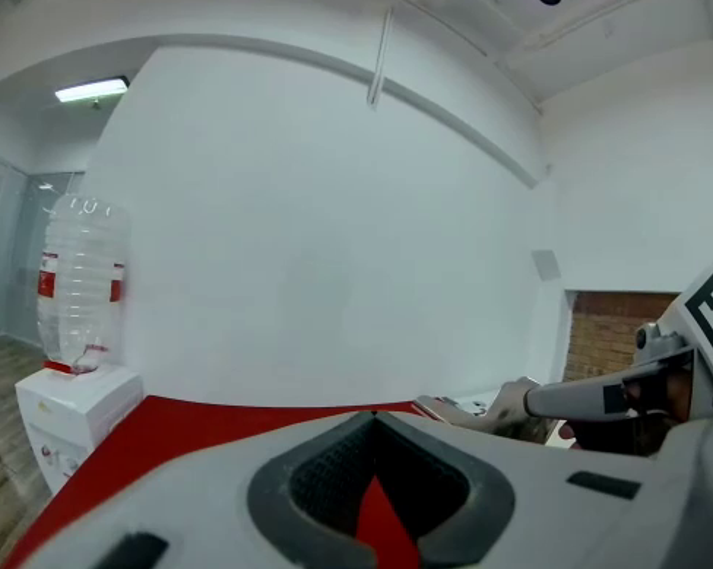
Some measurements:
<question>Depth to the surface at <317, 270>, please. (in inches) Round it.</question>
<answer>30 in</answer>
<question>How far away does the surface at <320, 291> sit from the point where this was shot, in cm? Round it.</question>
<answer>75 cm</answer>
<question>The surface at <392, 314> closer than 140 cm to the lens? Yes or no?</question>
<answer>yes</answer>
